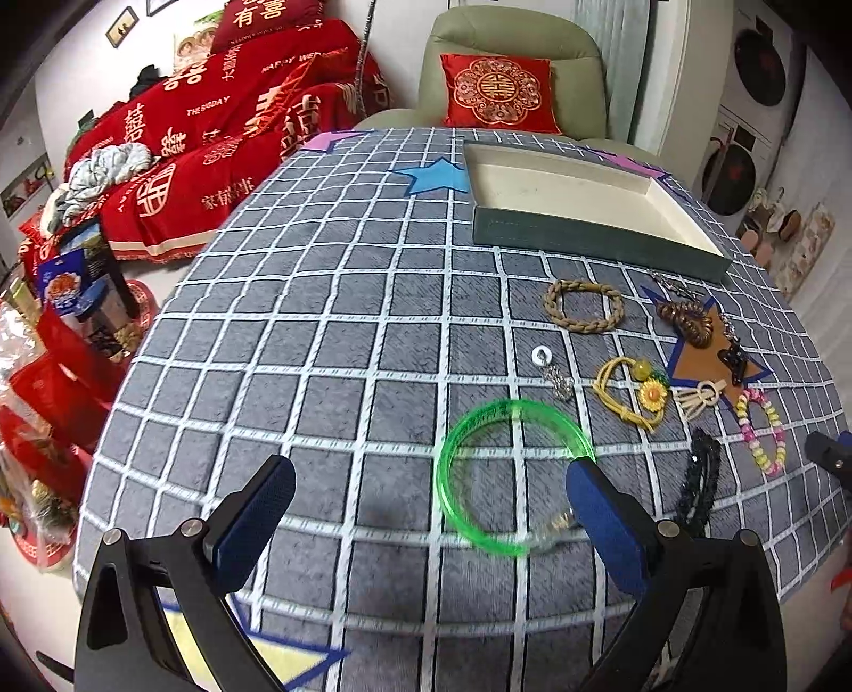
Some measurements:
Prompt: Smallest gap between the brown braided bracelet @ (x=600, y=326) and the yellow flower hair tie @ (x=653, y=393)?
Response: Around 2.4 cm

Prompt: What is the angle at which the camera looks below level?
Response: Around 51 degrees

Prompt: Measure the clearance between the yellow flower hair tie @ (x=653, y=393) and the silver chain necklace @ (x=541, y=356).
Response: Around 1.3 cm

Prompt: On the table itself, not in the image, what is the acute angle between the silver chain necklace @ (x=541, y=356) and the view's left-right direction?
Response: Around 65 degrees

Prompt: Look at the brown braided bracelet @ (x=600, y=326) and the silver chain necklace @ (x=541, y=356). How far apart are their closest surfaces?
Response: Around 2.7 cm

